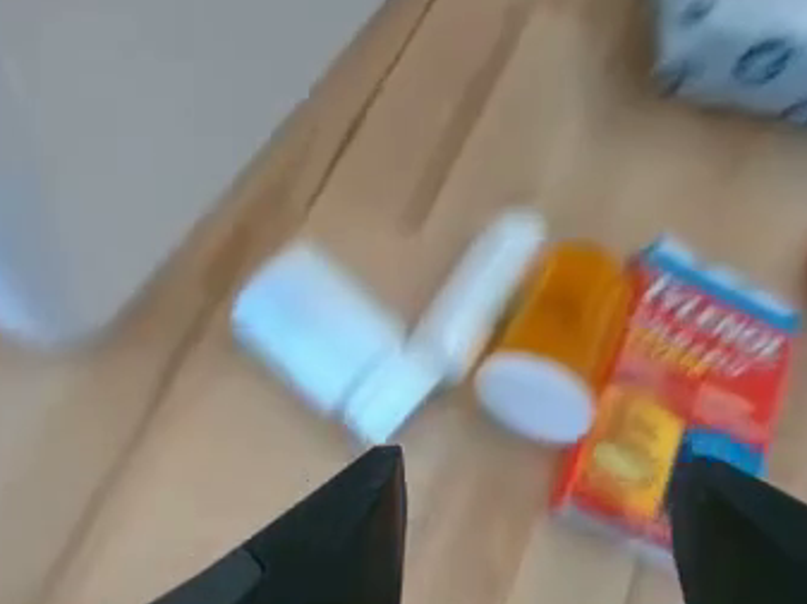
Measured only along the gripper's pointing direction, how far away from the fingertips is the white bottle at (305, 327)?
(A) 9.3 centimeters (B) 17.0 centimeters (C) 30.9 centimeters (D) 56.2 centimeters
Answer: (B) 17.0 centimeters
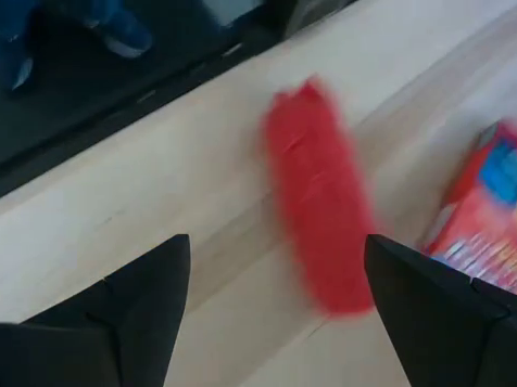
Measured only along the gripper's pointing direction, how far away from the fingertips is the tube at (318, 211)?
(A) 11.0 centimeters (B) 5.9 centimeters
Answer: (B) 5.9 centimeters
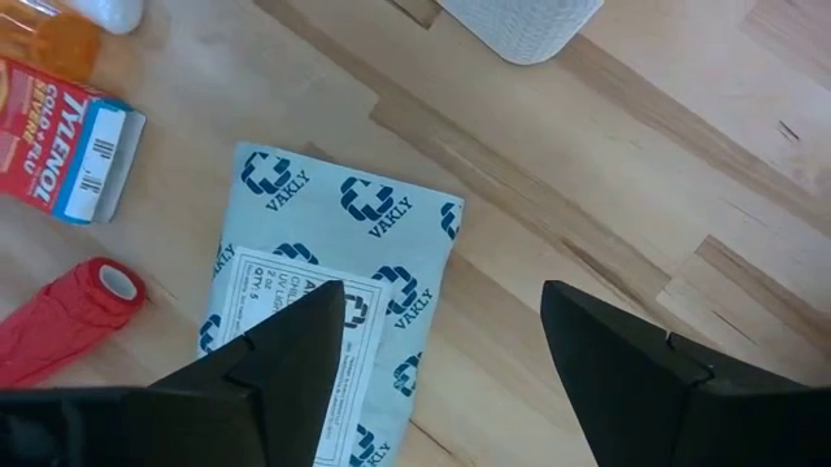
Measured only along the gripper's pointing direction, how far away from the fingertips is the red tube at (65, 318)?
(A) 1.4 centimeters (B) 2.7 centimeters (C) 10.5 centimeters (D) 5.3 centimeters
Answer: (C) 10.5 centimeters
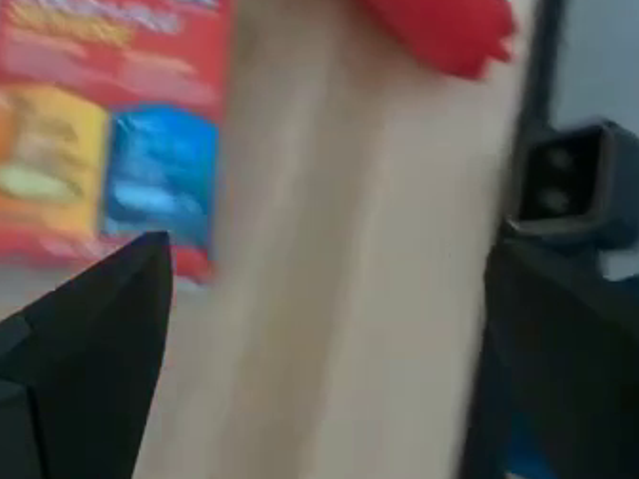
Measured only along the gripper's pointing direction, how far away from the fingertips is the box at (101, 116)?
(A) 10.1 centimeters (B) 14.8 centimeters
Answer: (A) 10.1 centimeters
